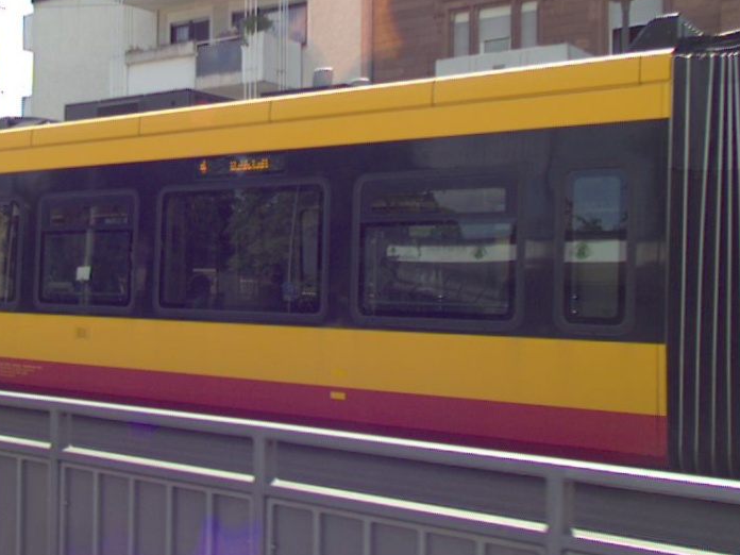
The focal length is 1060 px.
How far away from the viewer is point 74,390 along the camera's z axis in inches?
439

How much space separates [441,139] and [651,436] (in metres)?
2.80

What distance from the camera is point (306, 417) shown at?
9.72m

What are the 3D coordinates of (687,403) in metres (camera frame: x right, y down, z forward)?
(2.20, 0.87, 8.20)

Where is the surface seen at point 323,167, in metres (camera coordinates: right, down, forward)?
(-0.43, -0.96, 9.63)

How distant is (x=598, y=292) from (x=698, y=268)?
0.73 meters

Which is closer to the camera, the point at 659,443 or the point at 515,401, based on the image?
the point at 659,443

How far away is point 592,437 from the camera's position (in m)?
8.43

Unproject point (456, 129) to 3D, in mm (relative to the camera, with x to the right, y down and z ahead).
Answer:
(675, -1188, 9000)

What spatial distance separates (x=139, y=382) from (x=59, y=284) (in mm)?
1564

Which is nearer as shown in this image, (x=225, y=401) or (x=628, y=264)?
(x=628, y=264)

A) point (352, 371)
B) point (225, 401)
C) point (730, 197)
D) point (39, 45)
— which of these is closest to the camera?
point (730, 197)

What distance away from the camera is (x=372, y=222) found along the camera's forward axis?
950cm

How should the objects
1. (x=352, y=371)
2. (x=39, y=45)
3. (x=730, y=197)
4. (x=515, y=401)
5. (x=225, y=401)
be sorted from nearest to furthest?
(x=730, y=197), (x=515, y=401), (x=352, y=371), (x=225, y=401), (x=39, y=45)

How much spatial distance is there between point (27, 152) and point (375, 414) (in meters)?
5.15

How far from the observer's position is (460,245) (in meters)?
11.3

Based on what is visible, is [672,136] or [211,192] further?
[211,192]

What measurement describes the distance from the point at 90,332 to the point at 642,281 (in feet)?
18.5

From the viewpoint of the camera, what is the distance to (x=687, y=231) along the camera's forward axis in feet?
27.1

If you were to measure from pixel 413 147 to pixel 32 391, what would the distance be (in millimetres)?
5285

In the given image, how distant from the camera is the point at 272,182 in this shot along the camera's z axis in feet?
32.5

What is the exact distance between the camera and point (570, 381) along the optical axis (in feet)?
27.8

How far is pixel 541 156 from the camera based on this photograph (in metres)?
8.57
